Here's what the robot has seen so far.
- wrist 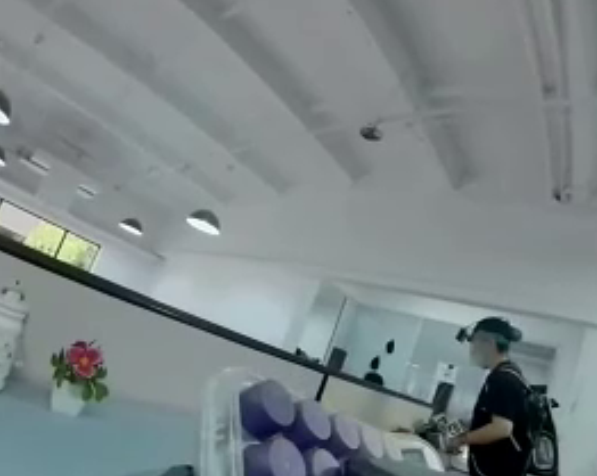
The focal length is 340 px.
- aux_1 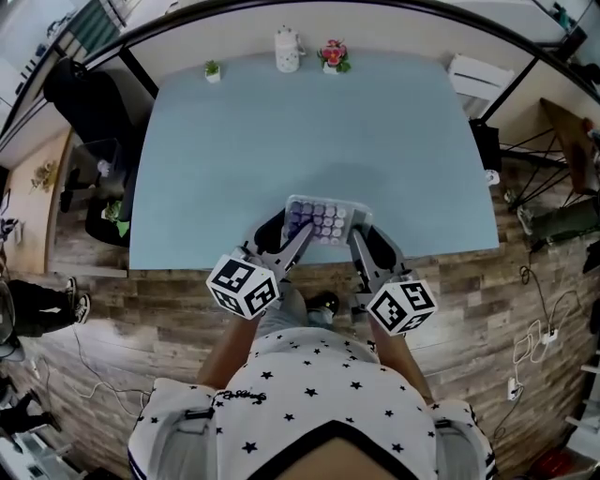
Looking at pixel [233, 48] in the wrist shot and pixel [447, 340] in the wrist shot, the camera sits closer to pixel [233, 48] in the wrist shot.
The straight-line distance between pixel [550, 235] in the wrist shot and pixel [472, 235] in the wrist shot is 0.8 m.
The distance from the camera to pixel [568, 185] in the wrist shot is 3.0 m.
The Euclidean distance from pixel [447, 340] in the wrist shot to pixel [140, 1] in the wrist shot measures 5.7 m.
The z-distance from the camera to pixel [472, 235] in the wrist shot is 3.7 m.
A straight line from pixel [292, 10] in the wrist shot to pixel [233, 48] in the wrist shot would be 0.7 m long.
